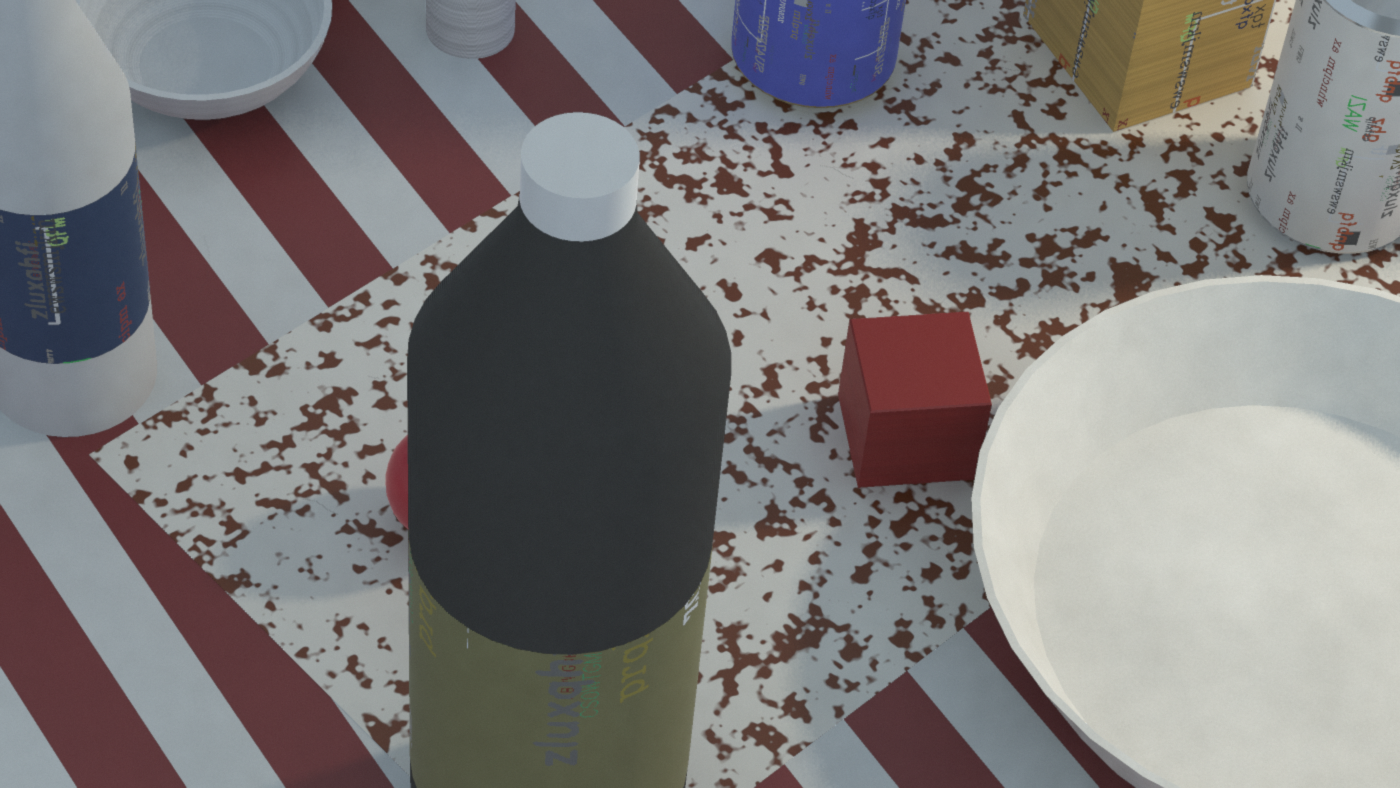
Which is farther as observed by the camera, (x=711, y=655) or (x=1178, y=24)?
(x=1178, y=24)

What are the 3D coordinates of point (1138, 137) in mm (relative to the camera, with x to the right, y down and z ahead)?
(172, -101, 1276)

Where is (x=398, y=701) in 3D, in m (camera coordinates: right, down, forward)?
(-0.101, 0.103, 1.084)

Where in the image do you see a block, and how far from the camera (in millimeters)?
[913, 399], 1126 millimeters

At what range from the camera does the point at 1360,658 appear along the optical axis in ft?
3.66

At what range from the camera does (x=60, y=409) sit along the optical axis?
113.5cm

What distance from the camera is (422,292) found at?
3.937 ft

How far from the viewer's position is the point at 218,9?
50.39 inches

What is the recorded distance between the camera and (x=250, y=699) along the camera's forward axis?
1081 millimetres

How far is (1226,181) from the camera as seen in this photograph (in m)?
1.26

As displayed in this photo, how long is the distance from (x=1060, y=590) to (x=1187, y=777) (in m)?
0.08

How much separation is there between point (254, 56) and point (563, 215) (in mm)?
481

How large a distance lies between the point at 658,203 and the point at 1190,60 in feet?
0.71

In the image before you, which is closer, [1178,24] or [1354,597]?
[1354,597]

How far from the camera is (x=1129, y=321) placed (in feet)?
3.80

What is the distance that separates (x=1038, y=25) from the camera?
1.30 meters

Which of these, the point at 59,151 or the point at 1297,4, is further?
the point at 1297,4

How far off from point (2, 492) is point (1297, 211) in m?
0.49
